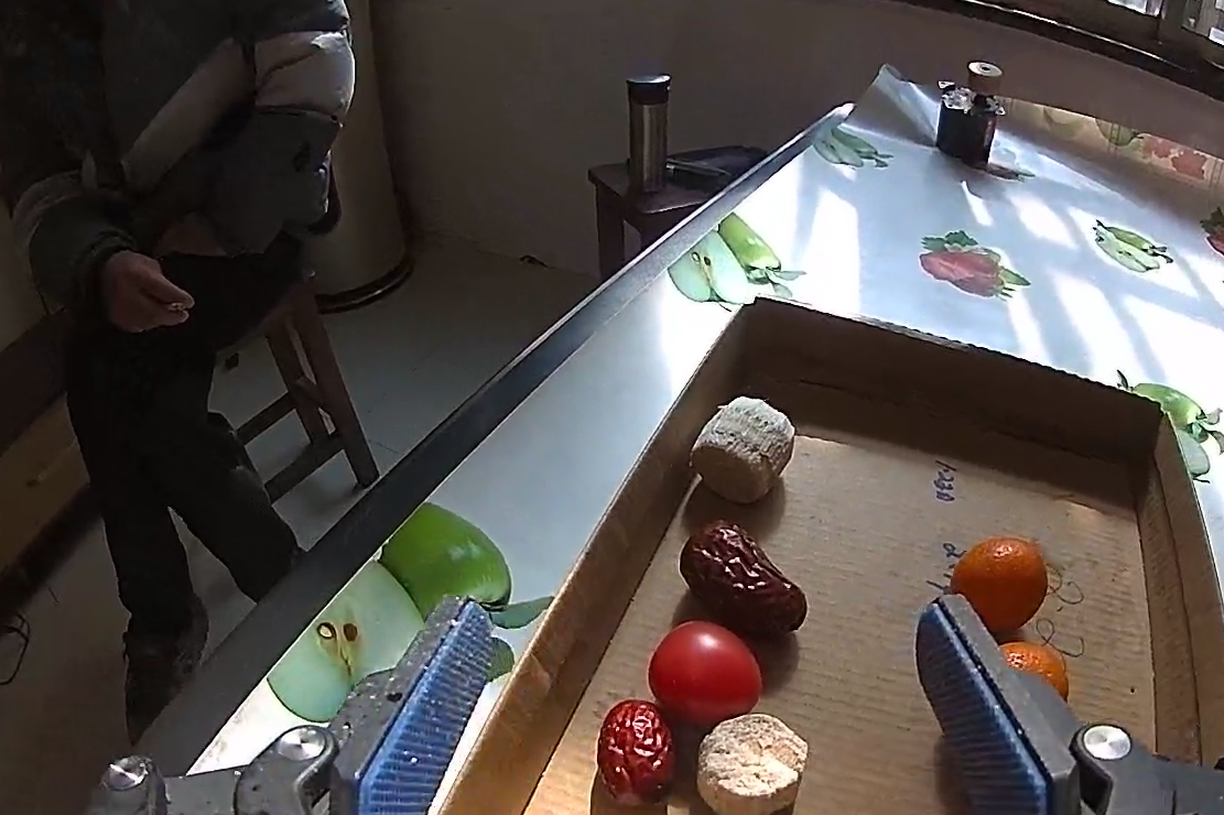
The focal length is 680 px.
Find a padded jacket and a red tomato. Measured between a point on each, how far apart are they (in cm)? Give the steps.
Padded jacket: at (196, 88), depth ≈ 57.5 cm
Red tomato: at (704, 675), depth ≈ 17.4 cm
Offset across the image ≈ 77.5 cm
Depth offset = 57.5 - 17.4 = 40.1 cm
Straight-line distance = √(offset across the image² + depth offset²) = √(77.5² + 40.1²) = 87.3 cm
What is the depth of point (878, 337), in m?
0.285
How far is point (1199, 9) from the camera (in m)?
0.882
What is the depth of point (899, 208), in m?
0.479
